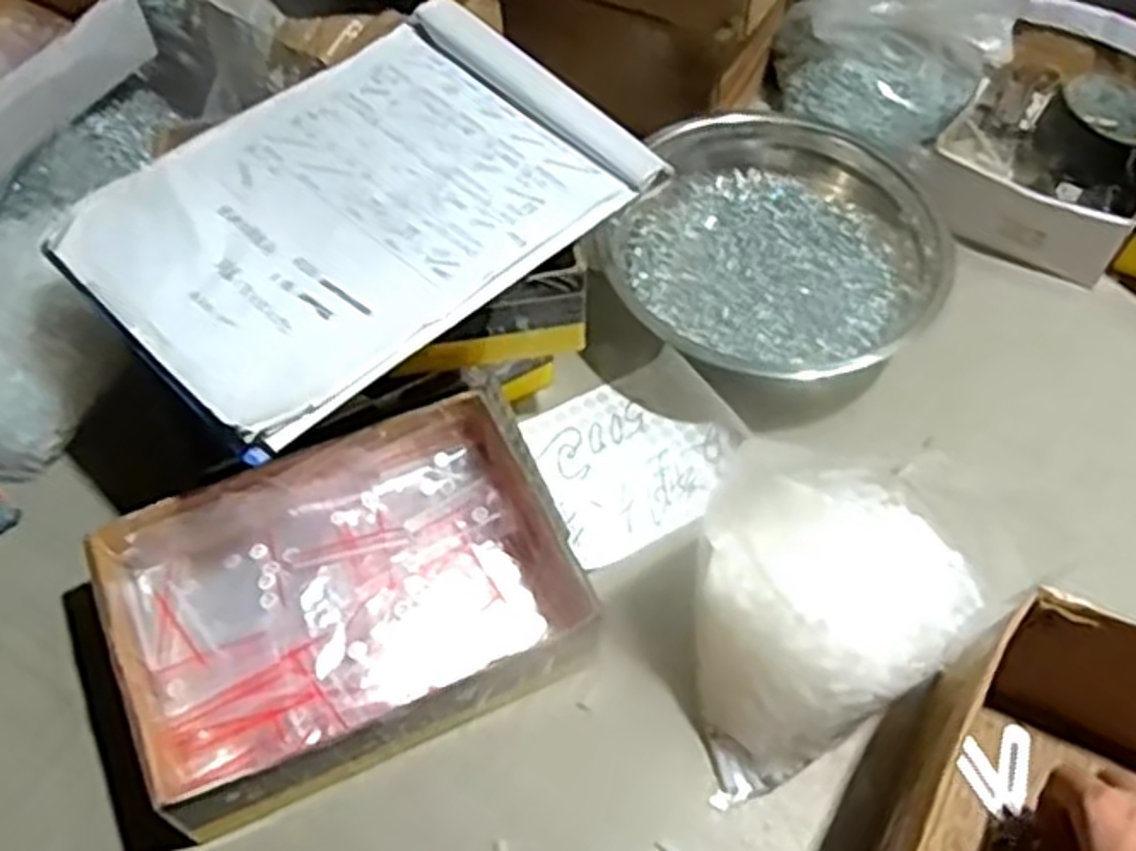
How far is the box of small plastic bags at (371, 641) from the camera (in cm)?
60.7
